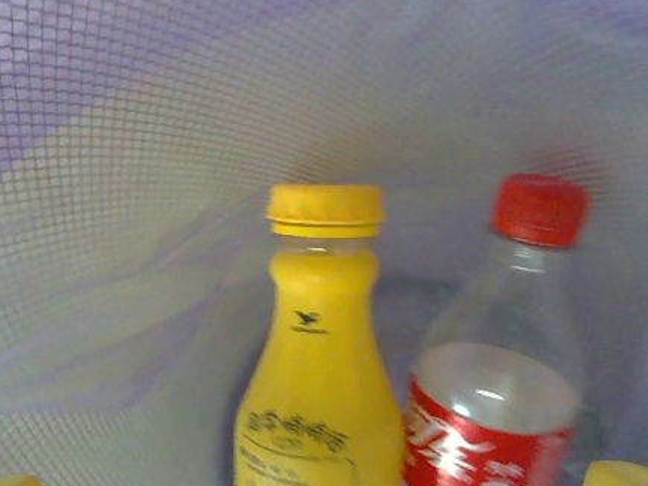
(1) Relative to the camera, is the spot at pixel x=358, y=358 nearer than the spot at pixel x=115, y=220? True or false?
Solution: False.
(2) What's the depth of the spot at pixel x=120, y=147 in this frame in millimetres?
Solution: 155
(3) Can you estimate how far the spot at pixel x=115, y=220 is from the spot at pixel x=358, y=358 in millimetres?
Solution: 98
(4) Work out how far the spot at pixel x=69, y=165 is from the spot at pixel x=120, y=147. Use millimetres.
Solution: 14
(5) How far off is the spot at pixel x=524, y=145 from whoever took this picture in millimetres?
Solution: 178
